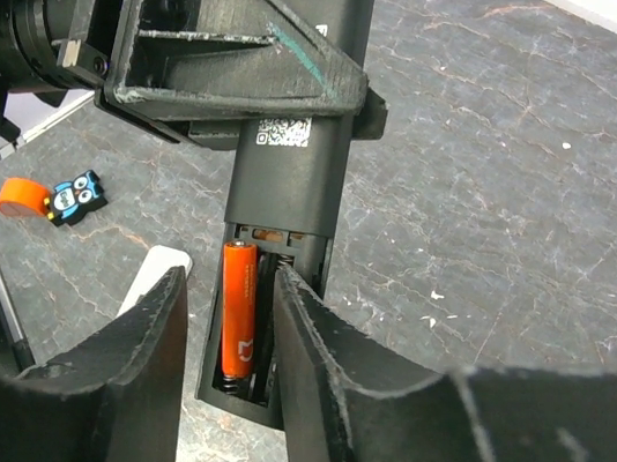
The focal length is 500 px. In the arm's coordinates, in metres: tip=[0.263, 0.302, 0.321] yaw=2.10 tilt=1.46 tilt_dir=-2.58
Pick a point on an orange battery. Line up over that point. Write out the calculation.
Orange battery: at (237, 251)
Spot straight below the gripper: (236, 283)
Offset right in the image ~ 0.001 m
Offset up in the image ~ 0.008 m
Image right, in the arm's axes = (cos(yaw), sin(yaw)) = (cos(2.10), sin(2.10)) = (-0.505, 0.863)
Image up, in the arm's axes = (-sin(yaw), cos(yaw)) = (-0.863, -0.505)
Move = offset right * image right + offset up * image up = 0.001 * (-0.505, 0.863) + 0.008 * (-0.863, -0.505) = (-0.007, -0.003) m
New position = tip + move = (0.263, 0.302) + (-0.007, -0.003) = (0.256, 0.299) m
Length of the move = sqrt((-0.007)**2 + (-0.003)**2) = 0.008 m
Already lined up (within 0.02 m)? 0.008 < 0.02, so yes
